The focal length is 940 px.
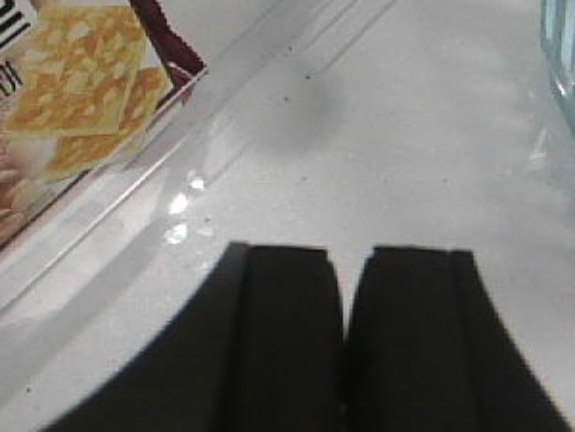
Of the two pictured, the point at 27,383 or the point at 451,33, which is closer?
the point at 27,383

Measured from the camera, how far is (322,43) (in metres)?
0.451

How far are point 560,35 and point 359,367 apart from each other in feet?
1.056

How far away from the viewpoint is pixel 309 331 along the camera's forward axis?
0.326 ft

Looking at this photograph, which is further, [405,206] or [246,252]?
[405,206]

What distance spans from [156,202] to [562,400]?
186mm

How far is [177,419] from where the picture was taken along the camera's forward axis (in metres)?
0.081

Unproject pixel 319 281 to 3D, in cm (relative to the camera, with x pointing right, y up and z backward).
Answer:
(0.4, -0.7, -10.9)

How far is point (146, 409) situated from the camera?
8.3 centimetres

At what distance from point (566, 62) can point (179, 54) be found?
170mm

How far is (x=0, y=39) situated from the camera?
34.4 centimetres

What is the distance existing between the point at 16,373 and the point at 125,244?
2.54 inches

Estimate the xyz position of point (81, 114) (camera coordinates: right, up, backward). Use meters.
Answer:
(-0.083, 0.041, -0.383)

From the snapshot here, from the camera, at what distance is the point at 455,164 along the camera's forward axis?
412 millimetres

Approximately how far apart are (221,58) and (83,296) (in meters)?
0.130

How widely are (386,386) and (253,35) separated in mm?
384

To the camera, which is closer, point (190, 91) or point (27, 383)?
point (27, 383)

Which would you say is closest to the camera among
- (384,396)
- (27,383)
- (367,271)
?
(384,396)

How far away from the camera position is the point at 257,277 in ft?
0.361

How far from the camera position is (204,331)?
0.096m

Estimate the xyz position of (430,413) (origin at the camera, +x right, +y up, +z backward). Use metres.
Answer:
(0.013, -0.017, -0.085)

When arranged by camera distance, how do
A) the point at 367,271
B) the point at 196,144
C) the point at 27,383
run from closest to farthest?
the point at 367,271 < the point at 27,383 < the point at 196,144

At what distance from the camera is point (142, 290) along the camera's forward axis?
398mm
